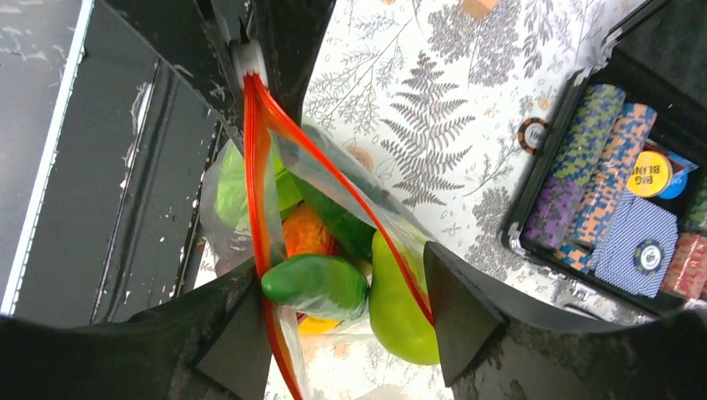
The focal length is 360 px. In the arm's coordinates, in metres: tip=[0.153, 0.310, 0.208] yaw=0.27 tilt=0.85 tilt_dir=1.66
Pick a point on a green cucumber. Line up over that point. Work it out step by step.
Green cucumber: pixel (315, 283)
Spot straight below the gripper: (316, 215)
Error right in the picture: about -0.018 m
Error up in the picture: about -0.008 m
Picture right, in the arm's axes = (cos(yaw), sin(yaw)) = (cos(0.27), sin(0.27)) = (0.964, 0.267)
Picture up, in the arm's axes = (-sin(yaw), cos(yaw)) = (-0.267, 0.964)
Move = error right * picture right + error up * picture up = -0.018 * (0.964, 0.267) + (-0.008) * (-0.267, 0.964) = (-0.015, -0.013) m
Goal = tip + move = (0.153, 0.310) + (-0.015, -0.013) = (0.138, 0.297) m
Length of the move = sqrt((-0.015)^2 + (-0.013)^2) = 0.01985 m
Lined up already (within 0.02 m)? 0.01985 < 0.02, so yes
